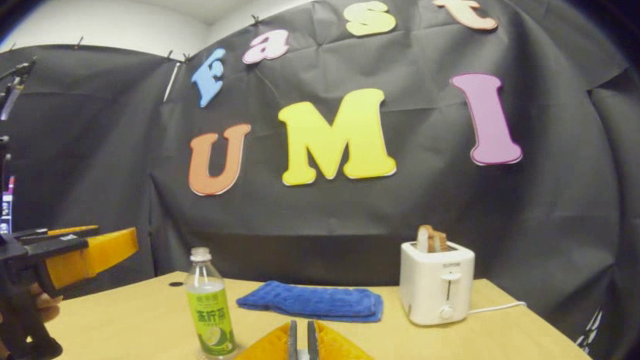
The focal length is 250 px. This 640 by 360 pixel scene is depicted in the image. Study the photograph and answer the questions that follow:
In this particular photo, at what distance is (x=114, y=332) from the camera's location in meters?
0.279

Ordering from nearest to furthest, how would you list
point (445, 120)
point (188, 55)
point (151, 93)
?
point (445, 120) → point (151, 93) → point (188, 55)

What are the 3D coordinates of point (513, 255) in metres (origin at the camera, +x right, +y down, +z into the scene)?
(0.496, 0.190, 0.465)

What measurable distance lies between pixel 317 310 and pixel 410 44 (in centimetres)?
91.2

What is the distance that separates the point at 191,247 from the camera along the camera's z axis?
32.44 inches

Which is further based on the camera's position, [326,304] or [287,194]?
[287,194]

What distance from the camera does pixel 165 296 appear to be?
21.25 inches

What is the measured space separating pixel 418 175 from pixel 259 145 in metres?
0.506

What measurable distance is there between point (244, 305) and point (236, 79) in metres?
0.966

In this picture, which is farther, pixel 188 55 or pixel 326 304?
pixel 188 55

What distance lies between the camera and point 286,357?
0.084 meters

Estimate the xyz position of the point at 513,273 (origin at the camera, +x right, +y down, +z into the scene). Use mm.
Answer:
(505, 243, 456)

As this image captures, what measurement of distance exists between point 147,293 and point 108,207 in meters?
0.544

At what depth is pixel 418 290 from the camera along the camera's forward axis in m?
0.373

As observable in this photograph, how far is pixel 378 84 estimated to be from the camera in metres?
0.694

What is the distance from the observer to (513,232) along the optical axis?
0.472 metres

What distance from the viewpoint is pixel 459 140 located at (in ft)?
1.808

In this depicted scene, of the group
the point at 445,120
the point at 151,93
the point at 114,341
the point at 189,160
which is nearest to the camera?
the point at 114,341

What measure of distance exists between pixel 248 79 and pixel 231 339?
991 mm

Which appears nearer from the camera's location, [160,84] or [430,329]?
[430,329]

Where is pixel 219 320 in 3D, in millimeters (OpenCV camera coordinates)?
(-140, 219, 276)

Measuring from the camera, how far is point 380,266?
0.598 metres

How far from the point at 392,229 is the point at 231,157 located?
23.46 inches
